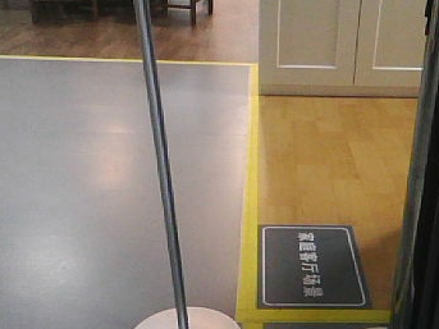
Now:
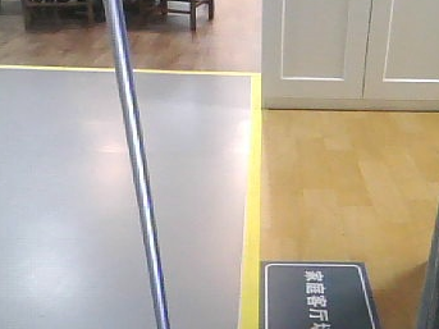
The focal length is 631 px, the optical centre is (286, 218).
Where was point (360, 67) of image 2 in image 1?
[351, 56]
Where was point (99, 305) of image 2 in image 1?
[113, 259]
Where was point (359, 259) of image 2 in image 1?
[347, 223]
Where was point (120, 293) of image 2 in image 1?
[133, 250]
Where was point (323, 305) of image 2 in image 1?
[314, 260]
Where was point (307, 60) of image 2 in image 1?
[301, 49]
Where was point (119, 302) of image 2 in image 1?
[132, 257]
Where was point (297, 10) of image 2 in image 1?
[292, 2]
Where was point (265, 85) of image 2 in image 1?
[262, 73]
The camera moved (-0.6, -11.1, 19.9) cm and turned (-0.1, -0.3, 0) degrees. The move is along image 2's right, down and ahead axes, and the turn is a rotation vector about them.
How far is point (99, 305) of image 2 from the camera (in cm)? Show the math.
In image 1: (113, 259)
Lens distortion: small
Corrected for the turn = (113, 259) rotated by (0.1, 0.3, 0) degrees = (117, 258)
Parallax in y = 258 - 305 = -47 px
Pixels from centre = 258 - 218 = 40 px
Depth = (focal length * move down - pixels from centre * move ahead) / parallax = (631 * (-11.1) - 40 * 19.9) / (-47) = (-7004.1 - 796) / (-47) = -7800.1 / (-47) = 166.0 cm
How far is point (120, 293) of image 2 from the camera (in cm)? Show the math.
In image 1: (133, 250)
Lens distortion: small
Corrected for the turn = (133, 250) rotated by (0.1, 0.3, 0) degrees = (137, 249)
Parallax in y = 249 - 293 = -44 px
Pixels from centre = 249 - 218 = 31 px
Depth = (focal length * move down - pixels from centre * move ahead) / parallax = (631 * (-11.1) - 31 * 19.9) / (-44) = (-7004.1 - 616.9) / (-44) = -7621 / (-44) = 173.2 cm
